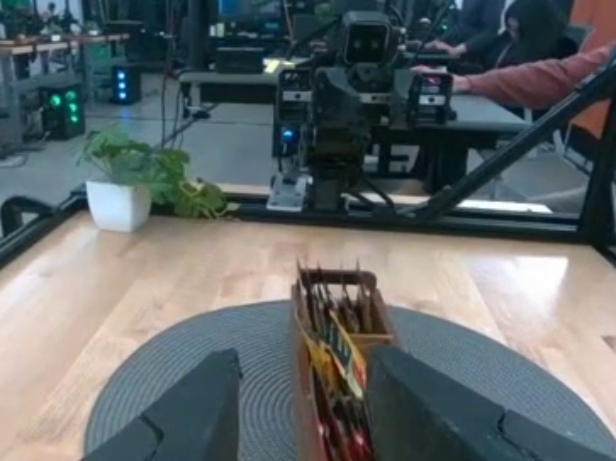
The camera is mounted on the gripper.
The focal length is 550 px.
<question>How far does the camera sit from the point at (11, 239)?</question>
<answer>0.63 meters</answer>
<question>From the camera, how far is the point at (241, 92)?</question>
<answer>1.30 meters</answer>
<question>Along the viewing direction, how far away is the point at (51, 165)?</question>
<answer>4.30 meters</answer>
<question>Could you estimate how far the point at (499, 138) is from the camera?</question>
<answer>1.30 meters</answer>
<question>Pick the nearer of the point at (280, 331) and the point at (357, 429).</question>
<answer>the point at (357, 429)</answer>
